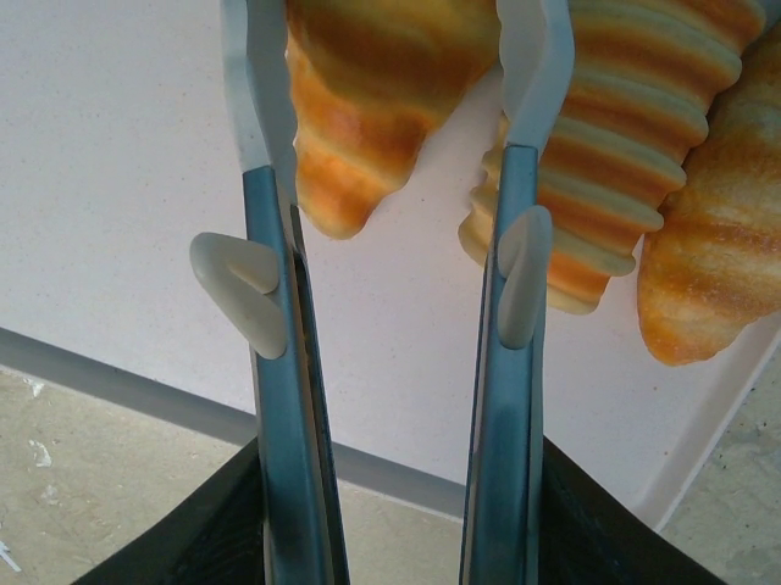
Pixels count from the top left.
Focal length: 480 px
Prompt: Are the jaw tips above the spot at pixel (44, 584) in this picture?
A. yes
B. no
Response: A

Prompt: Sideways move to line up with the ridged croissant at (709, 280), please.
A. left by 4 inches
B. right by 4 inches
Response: B

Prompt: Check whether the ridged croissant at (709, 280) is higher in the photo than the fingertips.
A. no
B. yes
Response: B

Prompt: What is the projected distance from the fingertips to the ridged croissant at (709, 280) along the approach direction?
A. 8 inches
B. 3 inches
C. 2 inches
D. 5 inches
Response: B

